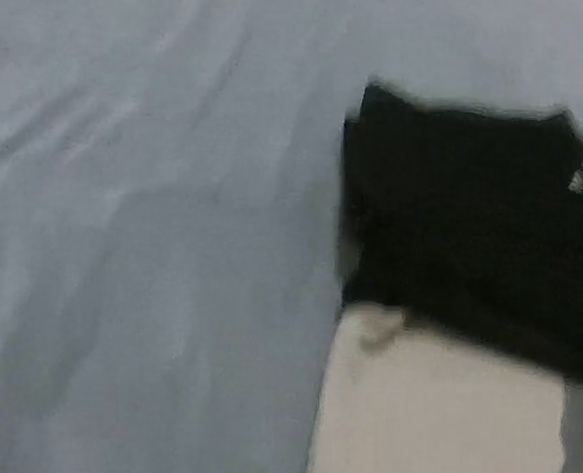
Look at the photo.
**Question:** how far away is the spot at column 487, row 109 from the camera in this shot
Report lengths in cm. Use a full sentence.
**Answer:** The camera is separated from the spot at column 487, row 109 by 37.8 centimeters.

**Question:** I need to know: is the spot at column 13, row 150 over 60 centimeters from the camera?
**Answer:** No

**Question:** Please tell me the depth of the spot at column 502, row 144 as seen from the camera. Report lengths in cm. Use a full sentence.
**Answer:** The distance between the lens and the spot at column 502, row 144 is 33.5 centimeters.

